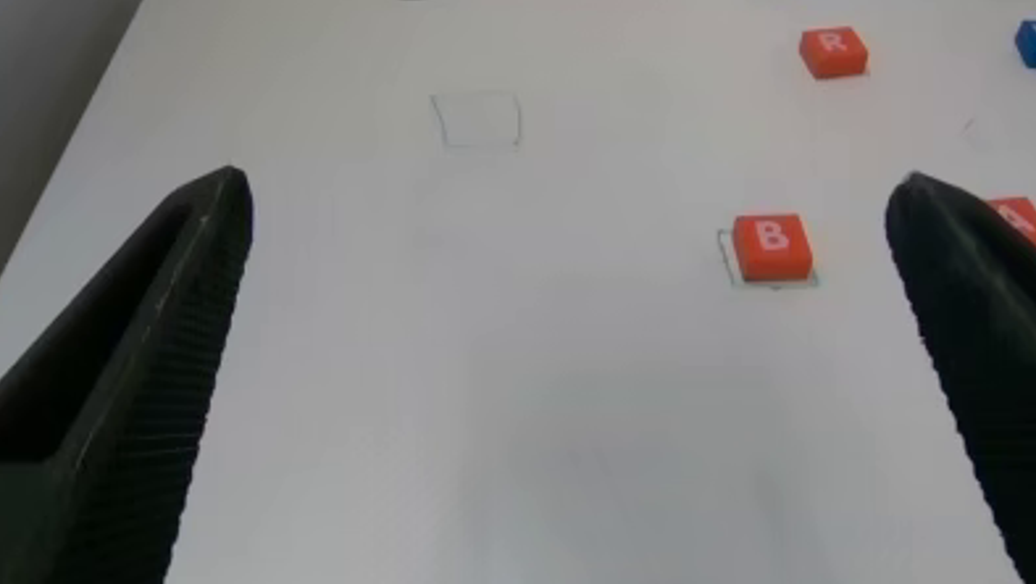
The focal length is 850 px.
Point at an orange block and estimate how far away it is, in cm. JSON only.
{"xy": [771, 248], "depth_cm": 38.6}
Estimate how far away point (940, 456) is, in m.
0.325
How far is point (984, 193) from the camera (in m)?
0.424
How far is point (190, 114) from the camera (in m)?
0.510
